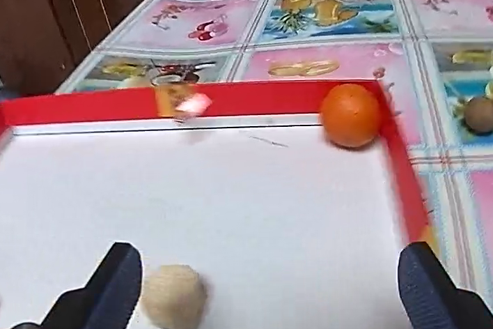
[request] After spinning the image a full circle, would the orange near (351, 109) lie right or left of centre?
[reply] right
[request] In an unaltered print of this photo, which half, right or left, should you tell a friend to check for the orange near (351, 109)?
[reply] right
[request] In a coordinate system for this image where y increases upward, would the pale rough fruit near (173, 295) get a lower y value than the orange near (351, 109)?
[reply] yes
